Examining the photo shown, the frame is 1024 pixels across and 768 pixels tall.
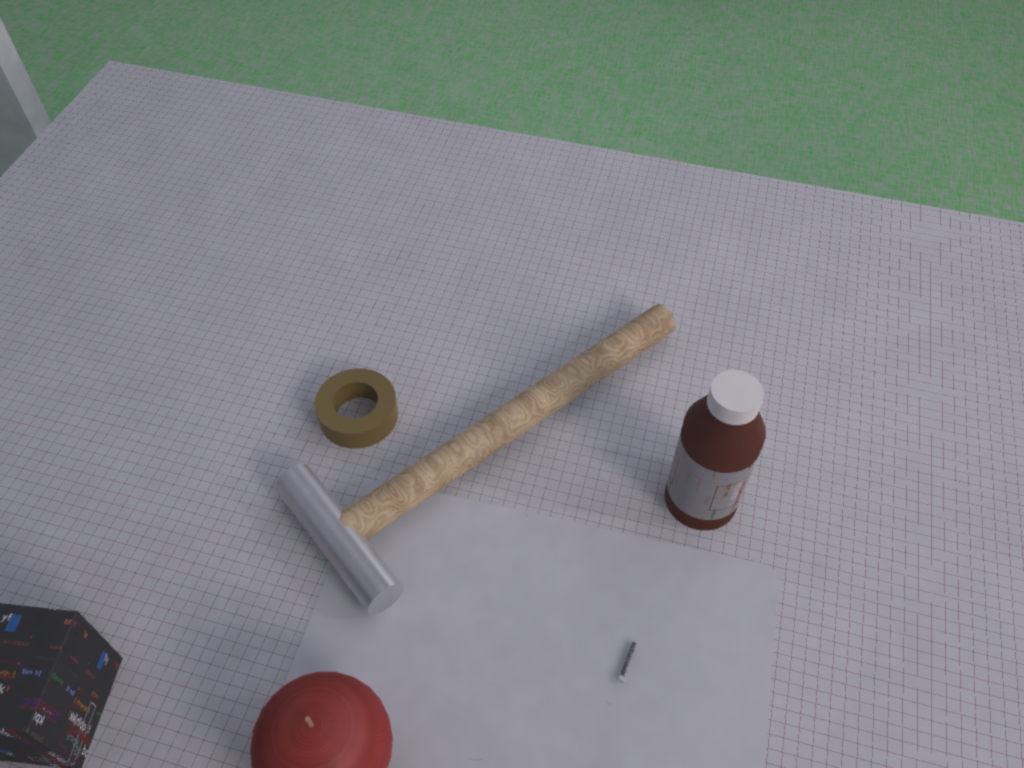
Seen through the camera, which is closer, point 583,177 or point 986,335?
point 986,335

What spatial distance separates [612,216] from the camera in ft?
2.555

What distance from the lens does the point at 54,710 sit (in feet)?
1.549

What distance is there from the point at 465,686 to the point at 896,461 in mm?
336

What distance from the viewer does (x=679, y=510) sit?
0.591 m

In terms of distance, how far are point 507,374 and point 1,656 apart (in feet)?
1.199

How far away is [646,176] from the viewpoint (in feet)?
2.659

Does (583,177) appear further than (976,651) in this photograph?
Yes

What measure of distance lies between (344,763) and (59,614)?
0.177 metres

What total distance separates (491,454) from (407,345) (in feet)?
0.410

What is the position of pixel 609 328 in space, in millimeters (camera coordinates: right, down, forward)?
(76, -43, 702)

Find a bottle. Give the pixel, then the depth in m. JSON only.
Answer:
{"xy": [716, 452], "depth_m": 0.527}

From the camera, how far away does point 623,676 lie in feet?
1.747

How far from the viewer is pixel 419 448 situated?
635mm

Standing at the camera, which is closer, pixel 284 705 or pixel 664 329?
pixel 284 705

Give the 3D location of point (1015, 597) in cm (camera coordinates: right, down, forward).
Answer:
(31.8, 13.5, 56.9)

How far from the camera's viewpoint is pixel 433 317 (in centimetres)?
70.9

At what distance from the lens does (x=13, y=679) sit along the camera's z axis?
0.464 m
